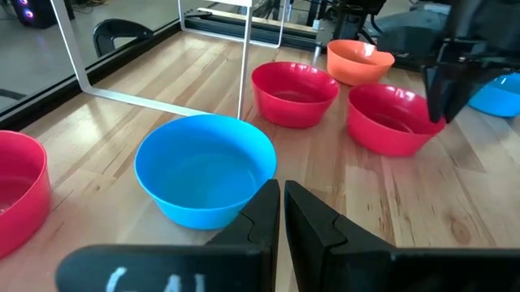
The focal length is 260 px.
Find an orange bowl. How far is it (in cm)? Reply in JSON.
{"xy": [358, 64], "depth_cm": 42.5}
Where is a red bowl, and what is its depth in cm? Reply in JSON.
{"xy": [295, 88], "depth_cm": 40.6}
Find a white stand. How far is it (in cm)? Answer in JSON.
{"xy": [114, 96], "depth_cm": 35.3}
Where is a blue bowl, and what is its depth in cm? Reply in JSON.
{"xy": [205, 165], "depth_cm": 27.2}
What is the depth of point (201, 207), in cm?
23.5
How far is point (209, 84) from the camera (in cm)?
40.8
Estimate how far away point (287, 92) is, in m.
0.410
